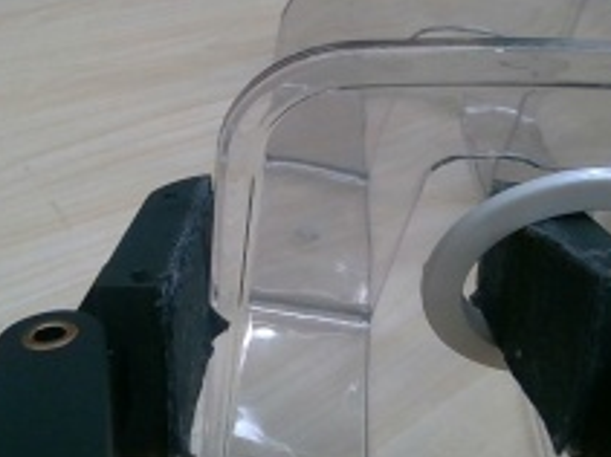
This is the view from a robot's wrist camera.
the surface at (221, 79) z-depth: 333 millimeters.
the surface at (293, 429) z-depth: 194 millimeters.
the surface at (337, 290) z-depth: 235 millimeters.
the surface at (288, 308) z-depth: 226 millimeters.
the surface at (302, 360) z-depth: 212 millimeters.
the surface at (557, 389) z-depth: 78 millimeters.
